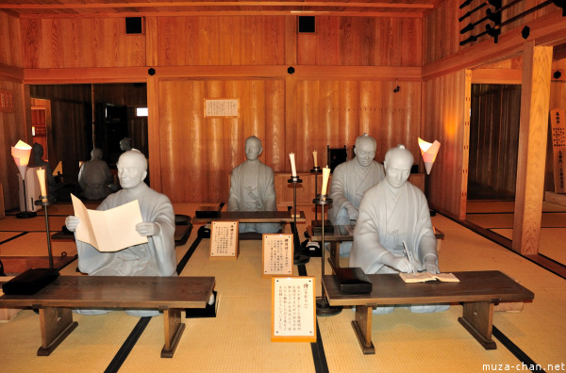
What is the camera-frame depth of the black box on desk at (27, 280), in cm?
283.8
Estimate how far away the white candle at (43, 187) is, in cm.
320.3
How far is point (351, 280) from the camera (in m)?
2.740
